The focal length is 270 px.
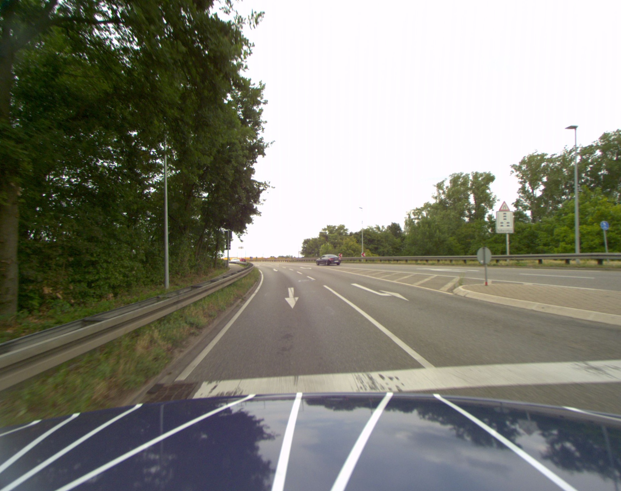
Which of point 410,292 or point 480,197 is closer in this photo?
point 410,292

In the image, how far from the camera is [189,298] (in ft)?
23.8

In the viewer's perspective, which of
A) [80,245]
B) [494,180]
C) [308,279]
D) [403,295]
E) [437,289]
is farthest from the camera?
[494,180]

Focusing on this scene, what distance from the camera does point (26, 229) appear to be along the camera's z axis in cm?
585

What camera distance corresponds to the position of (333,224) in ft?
218

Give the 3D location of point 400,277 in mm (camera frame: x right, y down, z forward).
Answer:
(5167, 1875, 15547)

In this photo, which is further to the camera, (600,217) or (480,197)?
(480,197)

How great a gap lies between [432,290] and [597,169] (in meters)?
84.0

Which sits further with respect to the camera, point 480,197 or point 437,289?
point 480,197

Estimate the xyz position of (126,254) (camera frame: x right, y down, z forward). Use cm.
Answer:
(-663, 33, 937)

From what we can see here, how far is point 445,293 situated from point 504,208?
14.5 metres

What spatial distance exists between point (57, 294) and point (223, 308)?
4.15m

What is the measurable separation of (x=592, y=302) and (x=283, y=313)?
25.5 ft

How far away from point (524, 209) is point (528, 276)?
77673mm

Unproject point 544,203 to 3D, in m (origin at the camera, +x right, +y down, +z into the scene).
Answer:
(58.32, -10.29, 69.72)

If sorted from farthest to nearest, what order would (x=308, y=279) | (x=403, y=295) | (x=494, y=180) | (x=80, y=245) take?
(x=494, y=180) → (x=308, y=279) → (x=403, y=295) → (x=80, y=245)

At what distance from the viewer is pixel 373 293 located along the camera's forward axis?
1004 cm

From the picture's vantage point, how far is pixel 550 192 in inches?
2540

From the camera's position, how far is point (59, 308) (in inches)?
250

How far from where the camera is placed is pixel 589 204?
152 ft

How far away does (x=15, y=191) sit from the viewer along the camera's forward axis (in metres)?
5.41

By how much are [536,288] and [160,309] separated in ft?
40.5

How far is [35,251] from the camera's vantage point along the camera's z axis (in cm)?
710
